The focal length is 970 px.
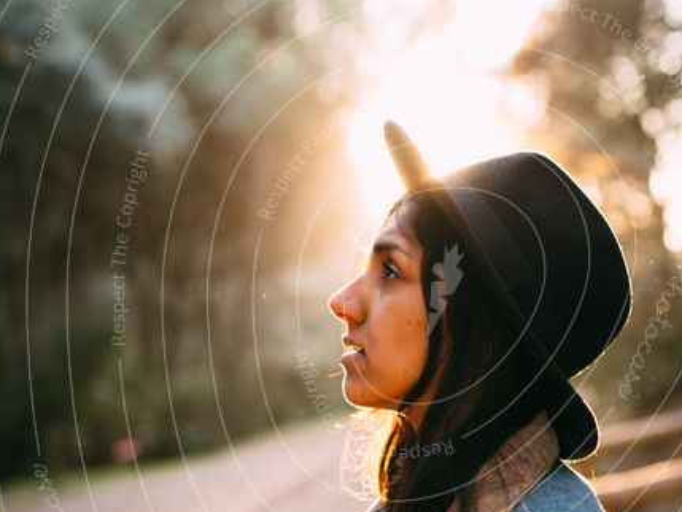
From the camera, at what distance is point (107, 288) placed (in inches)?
695

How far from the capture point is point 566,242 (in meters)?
1.31

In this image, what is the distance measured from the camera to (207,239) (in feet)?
57.4

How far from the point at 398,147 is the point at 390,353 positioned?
299 mm

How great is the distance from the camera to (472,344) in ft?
4.47

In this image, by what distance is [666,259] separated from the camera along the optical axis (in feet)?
22.2

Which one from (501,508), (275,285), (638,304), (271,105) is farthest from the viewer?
(275,285)

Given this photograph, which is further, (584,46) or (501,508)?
(584,46)

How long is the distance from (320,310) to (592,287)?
22.4m

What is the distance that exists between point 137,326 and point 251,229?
5.65m

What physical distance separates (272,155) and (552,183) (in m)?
12.4

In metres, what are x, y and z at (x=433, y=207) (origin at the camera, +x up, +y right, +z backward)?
(0.07, 0.13, -1.40)

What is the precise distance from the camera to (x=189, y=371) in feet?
66.2

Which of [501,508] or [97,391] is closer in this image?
[501,508]

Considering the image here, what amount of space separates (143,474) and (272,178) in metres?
4.46

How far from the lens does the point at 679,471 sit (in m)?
2.66

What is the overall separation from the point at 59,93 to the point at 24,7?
4.17ft

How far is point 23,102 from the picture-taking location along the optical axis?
11.1m

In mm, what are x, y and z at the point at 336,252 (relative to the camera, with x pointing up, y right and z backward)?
(74, -83, -20617)

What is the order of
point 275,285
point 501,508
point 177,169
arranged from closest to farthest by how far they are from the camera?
point 501,508, point 177,169, point 275,285

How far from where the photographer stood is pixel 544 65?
23.7 feet

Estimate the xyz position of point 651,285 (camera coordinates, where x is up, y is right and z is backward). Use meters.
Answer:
(-0.21, 2.26, -6.92)

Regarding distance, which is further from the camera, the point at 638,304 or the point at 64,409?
the point at 64,409
